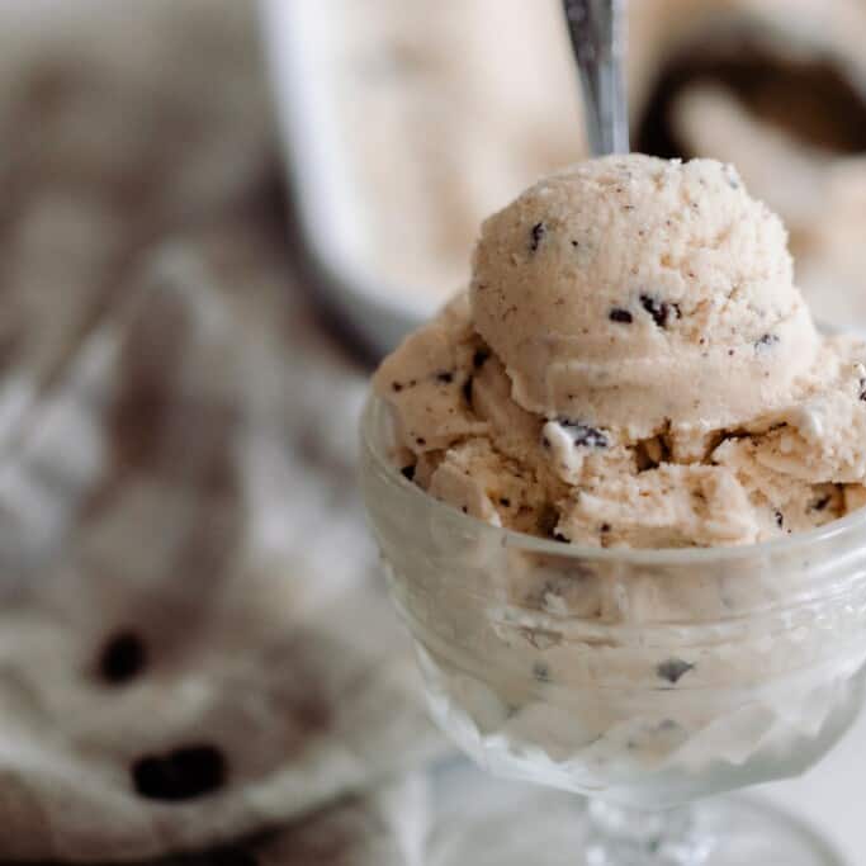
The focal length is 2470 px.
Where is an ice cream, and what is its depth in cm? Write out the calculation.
Location: (643, 452)
Edges: (611, 161), (673, 800)
Span in the image = √((673 − 611)² + (800 − 161)²) = 642 px
Physical span ≈ 10.3 cm
Depth = focal length × physical span / span in the image = 2470 × 10.3 / 642 = 39.6 cm
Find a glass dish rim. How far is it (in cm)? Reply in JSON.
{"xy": [652, 555], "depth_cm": 37.9}
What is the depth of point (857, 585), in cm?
39.6
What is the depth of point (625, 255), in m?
0.394
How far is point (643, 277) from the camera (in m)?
0.394
